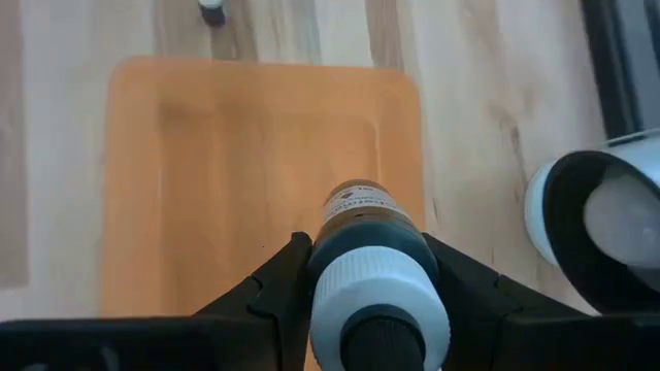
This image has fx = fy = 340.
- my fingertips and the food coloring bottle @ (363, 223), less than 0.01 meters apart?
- nope
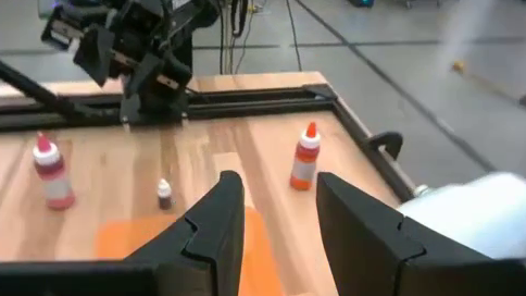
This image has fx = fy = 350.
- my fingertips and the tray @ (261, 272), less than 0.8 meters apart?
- yep
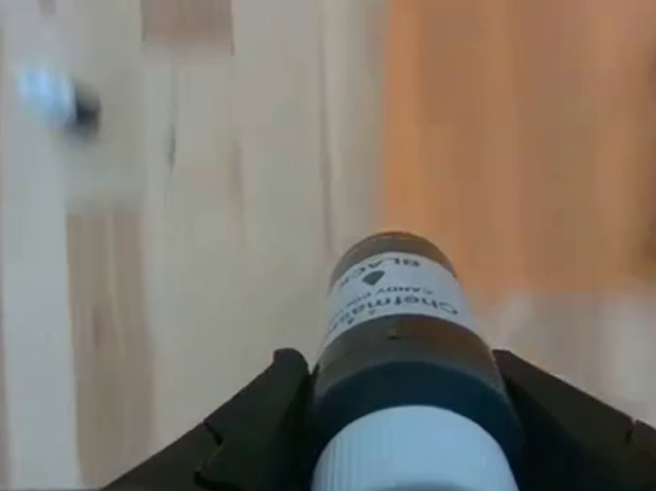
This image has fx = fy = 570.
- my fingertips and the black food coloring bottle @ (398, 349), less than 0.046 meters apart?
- yep
